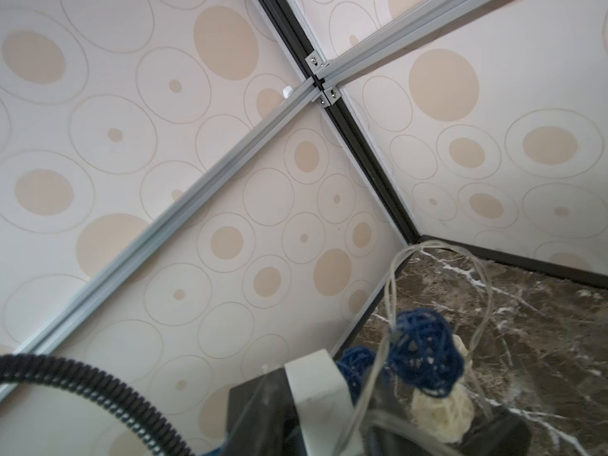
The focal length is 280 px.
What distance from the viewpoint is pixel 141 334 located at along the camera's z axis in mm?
473

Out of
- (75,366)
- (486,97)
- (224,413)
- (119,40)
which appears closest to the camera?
(75,366)

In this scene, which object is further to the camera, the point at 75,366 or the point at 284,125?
the point at 284,125

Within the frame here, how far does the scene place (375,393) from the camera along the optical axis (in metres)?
0.088

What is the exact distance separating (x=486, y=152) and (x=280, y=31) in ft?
1.317

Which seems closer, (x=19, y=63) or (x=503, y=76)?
(x=503, y=76)

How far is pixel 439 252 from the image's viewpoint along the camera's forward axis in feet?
1.969

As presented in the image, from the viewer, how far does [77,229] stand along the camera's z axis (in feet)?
1.360

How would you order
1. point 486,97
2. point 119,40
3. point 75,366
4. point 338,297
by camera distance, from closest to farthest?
1. point 75,366
2. point 486,97
3. point 119,40
4. point 338,297

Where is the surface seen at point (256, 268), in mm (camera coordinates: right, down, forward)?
(-91, 75, 550)

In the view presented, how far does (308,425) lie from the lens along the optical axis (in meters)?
0.092

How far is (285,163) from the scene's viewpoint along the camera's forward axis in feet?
1.796

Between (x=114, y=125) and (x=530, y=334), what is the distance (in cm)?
67.8

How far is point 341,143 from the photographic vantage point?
0.602m

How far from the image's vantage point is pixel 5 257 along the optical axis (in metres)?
0.384

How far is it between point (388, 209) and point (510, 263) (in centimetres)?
27.3

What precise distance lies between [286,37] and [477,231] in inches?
20.06

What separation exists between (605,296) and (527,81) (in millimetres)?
306

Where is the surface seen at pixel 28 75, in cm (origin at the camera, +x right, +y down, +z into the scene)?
(-34.6, -18.0, 37.1)

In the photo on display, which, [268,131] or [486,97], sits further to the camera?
[268,131]

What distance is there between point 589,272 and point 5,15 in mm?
871

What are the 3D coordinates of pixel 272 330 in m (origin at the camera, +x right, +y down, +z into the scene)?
(-0.064, 0.200, 0.585)

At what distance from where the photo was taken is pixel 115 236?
1.435ft
